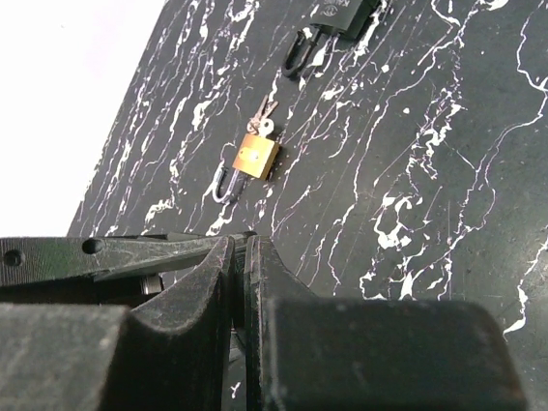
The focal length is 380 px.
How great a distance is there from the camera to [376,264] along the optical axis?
0.287 metres

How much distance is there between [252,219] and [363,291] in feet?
0.460

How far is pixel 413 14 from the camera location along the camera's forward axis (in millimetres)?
320

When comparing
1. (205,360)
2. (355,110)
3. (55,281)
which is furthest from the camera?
(355,110)

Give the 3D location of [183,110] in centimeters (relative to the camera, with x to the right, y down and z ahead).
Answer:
(-12.7, -13.2, 52.6)

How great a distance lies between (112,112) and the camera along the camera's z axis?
69.0cm

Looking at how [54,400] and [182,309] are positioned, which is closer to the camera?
[54,400]

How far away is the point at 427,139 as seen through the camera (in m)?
0.284

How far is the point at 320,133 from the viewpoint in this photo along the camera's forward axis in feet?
1.160

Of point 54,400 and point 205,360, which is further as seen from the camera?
point 205,360

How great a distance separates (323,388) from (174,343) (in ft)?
0.073

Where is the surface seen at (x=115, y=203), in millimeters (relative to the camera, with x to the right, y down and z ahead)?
(-251, -3, 593)

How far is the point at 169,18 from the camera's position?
0.632 meters

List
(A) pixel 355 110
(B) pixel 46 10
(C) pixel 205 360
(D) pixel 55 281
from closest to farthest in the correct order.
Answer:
(C) pixel 205 360 < (D) pixel 55 281 < (A) pixel 355 110 < (B) pixel 46 10

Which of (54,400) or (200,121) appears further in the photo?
(200,121)

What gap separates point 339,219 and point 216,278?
232mm

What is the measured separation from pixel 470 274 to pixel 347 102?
0.583ft

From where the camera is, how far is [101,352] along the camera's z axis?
31mm

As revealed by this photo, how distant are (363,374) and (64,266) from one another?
17.9 centimetres

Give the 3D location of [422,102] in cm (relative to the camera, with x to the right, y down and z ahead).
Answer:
(11.5, -8.0, 29.4)

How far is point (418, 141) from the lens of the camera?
28.8cm

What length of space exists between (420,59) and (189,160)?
294 mm

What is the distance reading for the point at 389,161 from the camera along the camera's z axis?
0.984ft
